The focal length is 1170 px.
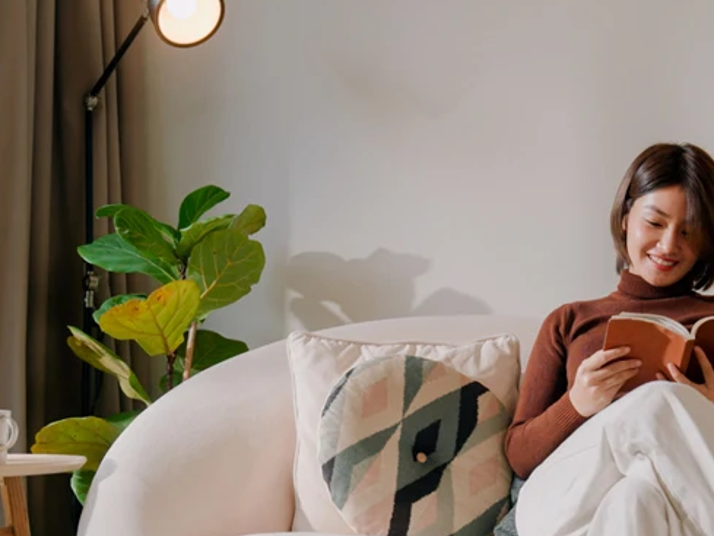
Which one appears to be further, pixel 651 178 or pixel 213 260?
pixel 213 260

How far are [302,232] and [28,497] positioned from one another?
813mm

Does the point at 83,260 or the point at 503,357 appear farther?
the point at 83,260

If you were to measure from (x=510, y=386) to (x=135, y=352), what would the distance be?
1.14 meters

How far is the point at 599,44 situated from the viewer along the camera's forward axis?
7.97 ft

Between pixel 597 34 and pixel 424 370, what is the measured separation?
908 mm

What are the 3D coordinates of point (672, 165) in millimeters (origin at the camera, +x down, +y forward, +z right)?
(-174, 1964, 539)

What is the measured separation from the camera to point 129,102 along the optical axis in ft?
9.47

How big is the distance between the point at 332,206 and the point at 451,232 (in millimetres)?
303

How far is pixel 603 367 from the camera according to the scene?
172 centimetres

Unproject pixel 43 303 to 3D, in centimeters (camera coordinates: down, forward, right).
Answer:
(7, 261, -68)

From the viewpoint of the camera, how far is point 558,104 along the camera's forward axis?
2465mm

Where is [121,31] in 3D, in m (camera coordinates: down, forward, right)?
(-0.58, 2.91, -0.58)

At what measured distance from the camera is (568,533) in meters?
1.54

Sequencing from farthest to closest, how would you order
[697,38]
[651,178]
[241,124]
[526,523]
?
[241,124]
[697,38]
[651,178]
[526,523]

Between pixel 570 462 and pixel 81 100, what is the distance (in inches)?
63.3

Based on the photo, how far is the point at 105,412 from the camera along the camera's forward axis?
2747 millimetres

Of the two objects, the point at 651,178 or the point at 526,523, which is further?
the point at 651,178

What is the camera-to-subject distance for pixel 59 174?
2739mm

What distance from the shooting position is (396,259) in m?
2.62

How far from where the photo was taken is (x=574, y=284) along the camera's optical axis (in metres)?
2.43

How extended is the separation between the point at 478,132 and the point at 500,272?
12.3 inches

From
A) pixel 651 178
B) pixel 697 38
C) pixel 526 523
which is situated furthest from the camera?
pixel 697 38
